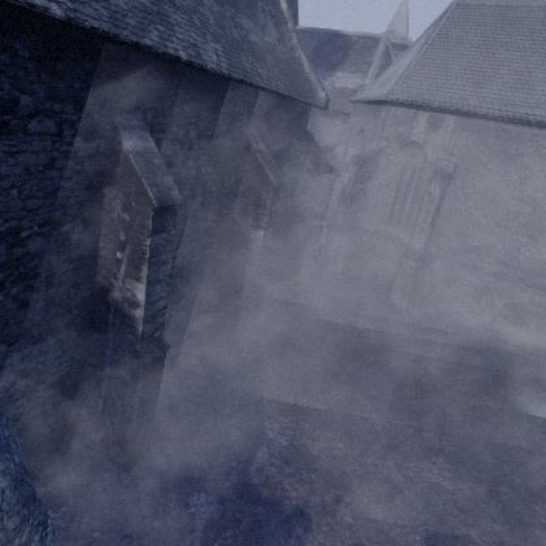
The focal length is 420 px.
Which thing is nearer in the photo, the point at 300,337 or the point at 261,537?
the point at 261,537

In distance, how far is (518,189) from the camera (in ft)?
47.5

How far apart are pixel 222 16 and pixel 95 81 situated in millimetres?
4449

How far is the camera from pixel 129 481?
7372 mm

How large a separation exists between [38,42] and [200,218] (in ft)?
16.8

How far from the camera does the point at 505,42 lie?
15172 millimetres

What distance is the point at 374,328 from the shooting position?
14846mm

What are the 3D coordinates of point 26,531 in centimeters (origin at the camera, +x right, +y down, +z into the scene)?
(-182, 187, 319)

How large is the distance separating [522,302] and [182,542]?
1342 centimetres

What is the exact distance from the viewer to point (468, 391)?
40.8 ft

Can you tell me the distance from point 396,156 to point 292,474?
12.5 m

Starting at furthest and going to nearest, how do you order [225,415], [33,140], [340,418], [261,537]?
[340,418] → [225,415] → [261,537] → [33,140]

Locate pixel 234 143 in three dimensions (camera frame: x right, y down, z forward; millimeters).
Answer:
(-935, -3085, 9436)

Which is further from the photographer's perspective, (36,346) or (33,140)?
(36,346)

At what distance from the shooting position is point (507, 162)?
14439mm

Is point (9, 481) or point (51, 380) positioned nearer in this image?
point (9, 481)

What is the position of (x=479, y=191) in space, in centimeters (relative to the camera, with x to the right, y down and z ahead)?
(736, -302, 1510)

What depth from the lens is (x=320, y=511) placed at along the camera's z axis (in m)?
7.75

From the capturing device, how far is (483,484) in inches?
364

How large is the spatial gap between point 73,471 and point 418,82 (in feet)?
53.9

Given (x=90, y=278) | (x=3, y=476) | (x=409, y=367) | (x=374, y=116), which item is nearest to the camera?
(x=3, y=476)

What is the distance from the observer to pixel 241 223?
33.5 feet

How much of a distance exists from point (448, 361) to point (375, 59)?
54.8 ft
